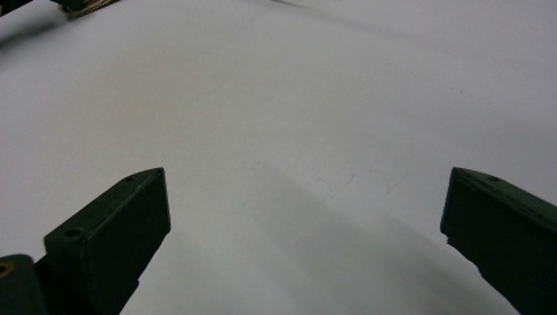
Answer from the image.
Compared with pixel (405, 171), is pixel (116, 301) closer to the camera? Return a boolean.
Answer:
true
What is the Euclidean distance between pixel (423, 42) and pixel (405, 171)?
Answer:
102 millimeters
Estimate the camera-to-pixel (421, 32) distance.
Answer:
194 millimeters
